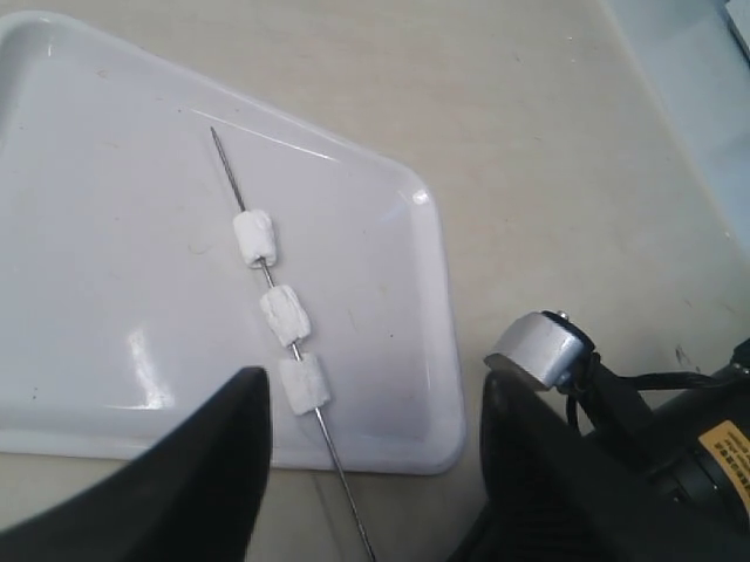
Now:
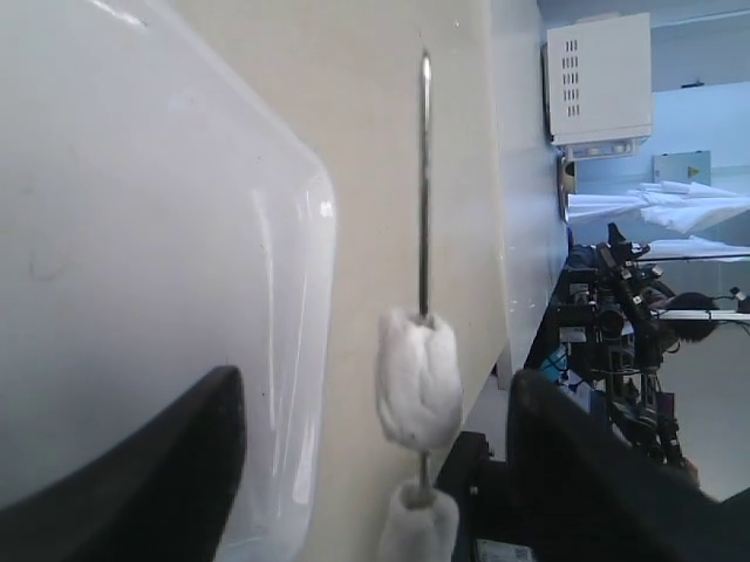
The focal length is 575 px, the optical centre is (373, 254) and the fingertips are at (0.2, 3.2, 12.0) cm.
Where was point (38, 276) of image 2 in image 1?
[194, 252]
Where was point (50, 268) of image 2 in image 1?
[202, 246]
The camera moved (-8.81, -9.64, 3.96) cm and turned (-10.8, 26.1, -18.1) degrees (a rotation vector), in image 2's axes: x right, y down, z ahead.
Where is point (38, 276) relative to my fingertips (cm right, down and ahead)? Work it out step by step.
Match in image 1: (194, 252)
Lens distortion: small
With the camera's turn undone = (194, 252) rotated by (10.8, -26.1, 18.1) degrees = (-144, -4)
Disparity in y = -4 − 276 = -280 px
Pixels from centre = -4 − 254 = -258 px
Depth = (focal length × move down − pixels from centre × move ahead) / disparity = (575 × (-9.64) − (-258) × 3.96) / (-280) = (-5543 − (-1021.68)) / (-280) = -4521.32 / (-280) = 16.1 cm
Right of the camera = (x − centre x) × depth / focal length = (38 − 373) × 16.1 / 575 = -9.4 cm
Down from the camera = (y − centre y) × depth / focal length = (276 − 254) × 16.1 / 575 = 0.6 cm
From the fingertips = (right, down, depth) − fingertips = (-9.4, 0.6, 16.1) − (0.2, 3.2, 12.0) = (-9.6, -2.6, 4.1) cm
Is that point where the fingertips would close? no
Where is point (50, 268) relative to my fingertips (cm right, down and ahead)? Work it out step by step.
Match in image 1: (202, 246)
Lens distortion: small
With the camera's turn undone = (202, 246) rotated by (10.8, -26.1, 18.1) degrees = (-129, -7)
Disparity in y = -7 − 268 = -275 px
Pixels from centre = -7 − 254 = -261 px
Depth = (focal length × move down − pixels from centre × move ahead) / disparity = (575 × (-9.64) − (-261) × 3.96) / (-275) = (-5543 − (-1033.56)) / (-275) = -4509.44 / (-275) = 16.4 cm
Right of the camera = (x − centre x) × depth / focal length = (50 − 373) × 16.4 / 575 = -9.2 cm
Down from the camera = (y − centre y) × depth / focal length = (268 − 254) × 16.4 / 575 = 0.4 cm
From the fingertips = (right, down, depth) − fingertips = (-9.2, 0.4, 16.4) − (0.2, 3.2, 12.0) = (-9.4, -2.8, 4.4) cm
Is that point where the fingertips would close? no
